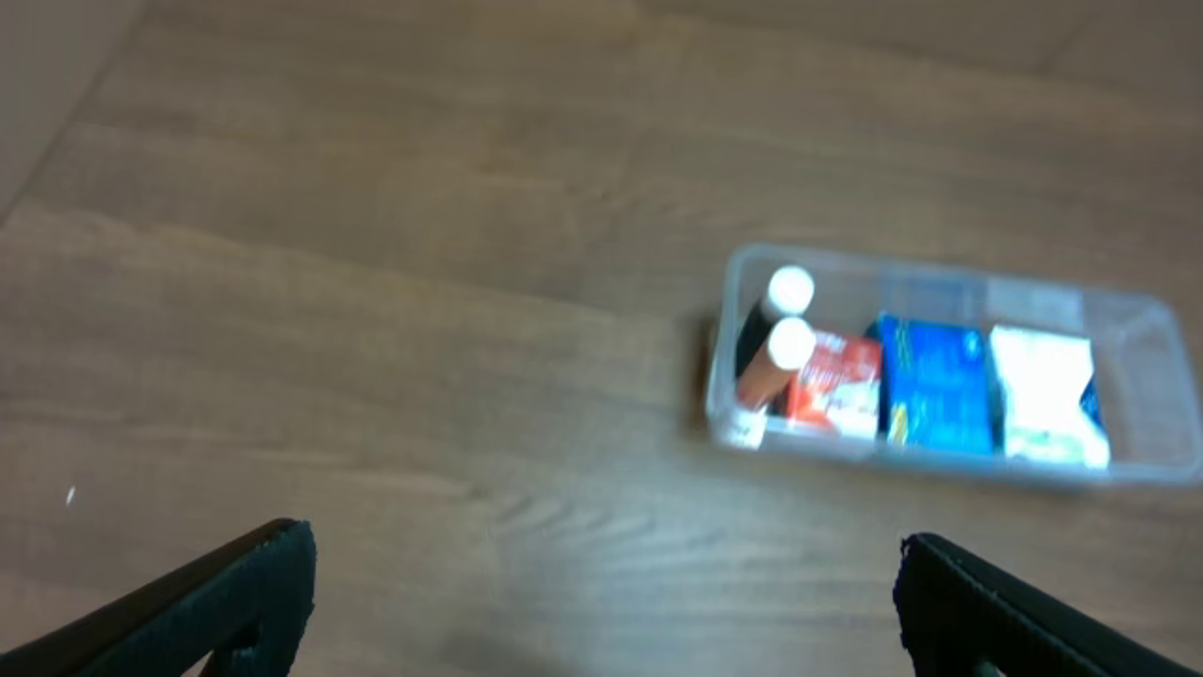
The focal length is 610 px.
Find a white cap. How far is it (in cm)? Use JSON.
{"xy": [792, 341], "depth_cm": 36.1}
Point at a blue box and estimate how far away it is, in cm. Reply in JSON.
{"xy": [933, 354], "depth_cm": 47.8}
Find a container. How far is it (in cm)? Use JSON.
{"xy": [867, 284], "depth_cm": 45.7}
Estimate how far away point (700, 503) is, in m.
0.462
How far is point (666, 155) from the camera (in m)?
0.584
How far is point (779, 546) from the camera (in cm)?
45.3
